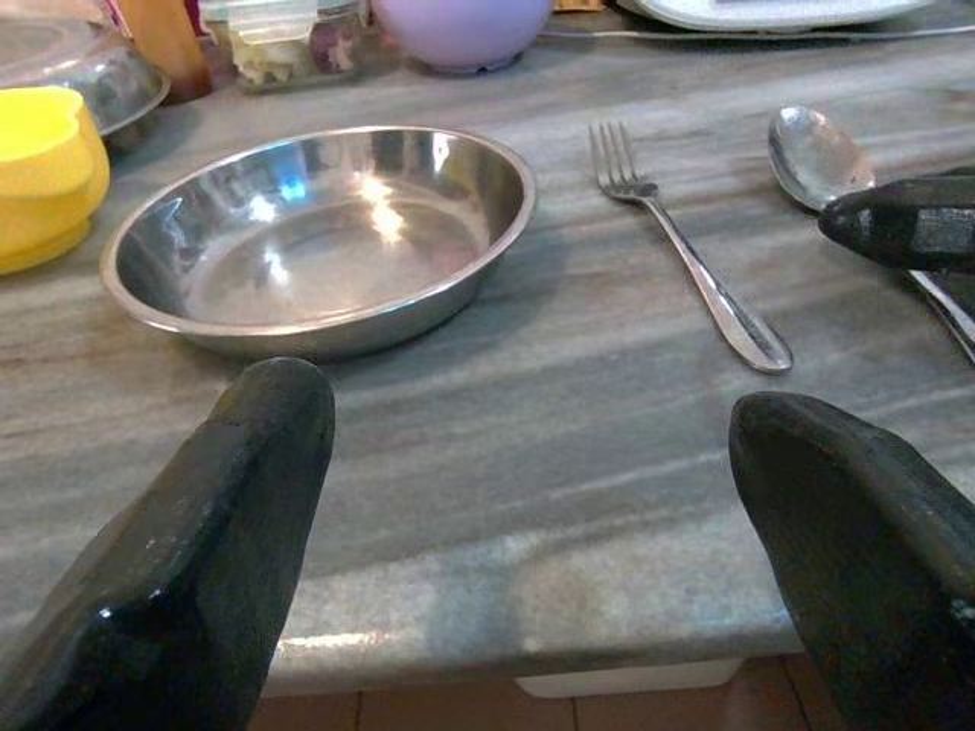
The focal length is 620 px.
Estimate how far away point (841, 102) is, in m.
0.363
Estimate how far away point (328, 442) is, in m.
0.099
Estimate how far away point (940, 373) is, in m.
0.192
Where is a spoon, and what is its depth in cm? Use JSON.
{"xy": [820, 166], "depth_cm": 26.4}
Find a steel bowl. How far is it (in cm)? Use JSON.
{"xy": [326, 244], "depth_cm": 27.2}
